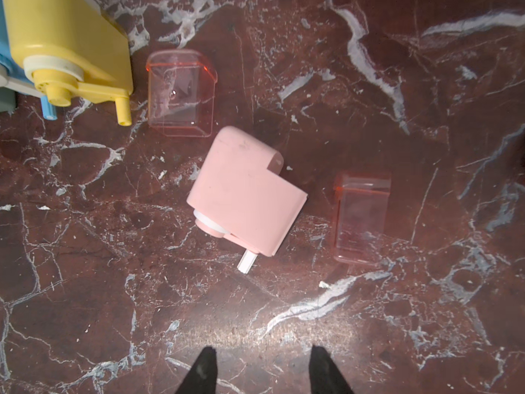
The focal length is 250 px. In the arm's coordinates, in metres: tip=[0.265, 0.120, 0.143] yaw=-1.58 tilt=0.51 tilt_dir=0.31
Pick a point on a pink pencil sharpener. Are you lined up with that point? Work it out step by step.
Pink pencil sharpener: pixel (247, 194)
Spot straight below the gripper: (288, 279)
Gap right in the image ~ -0.025 m
Gap up in the image ~ 0.067 m
Image right, in the arm's axes = (cos(yaw), sin(yaw)) = (cos(-1.58), sin(-1.58)) = (-0.009, -1.000)
Image up, in the arm's axes = (-sin(yaw), cos(yaw)) = (1.000, -0.009)
Move = gap right * image right + gap up * image up = -0.025 * (-0.009, -1.000) + 0.067 * (1.000, -0.009) = (0.067, 0.024) m
New position = tip + move = (0.265, 0.120) + (0.067, 0.024) = (0.332, 0.144) m
Length of the move = sqrt(0.067**2 + 0.024**2) = 0.071 m
Lined up (within 0.02 m)? 0.071 >= 0.02, so no
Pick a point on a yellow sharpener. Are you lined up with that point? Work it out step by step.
Yellow sharpener: pixel (65, 47)
Spot straight below the gripper: (288, 279)
Gap right in the image ~ -0.153 m
Gap up in the image ~ 0.163 m
Image right, in the arm's axes = (cos(yaw), sin(yaw)) = (cos(-1.58), sin(-1.58)) = (-0.009, -1.000)
Image up, in the arm's axes = (-sin(yaw), cos(yaw)) = (1.000, -0.009)
Move = gap right * image right + gap up * image up = -0.153 * (-0.009, -1.000) + 0.163 * (1.000, -0.009) = (0.164, 0.152) m
New position = tip + move = (0.265, 0.120) + (0.164, 0.152) = (0.429, 0.272) m
Length of the move = sqrt(0.164**2 + 0.152**2) = 0.224 m
Lined up (within 0.02 m)? 0.224 >= 0.02, so no
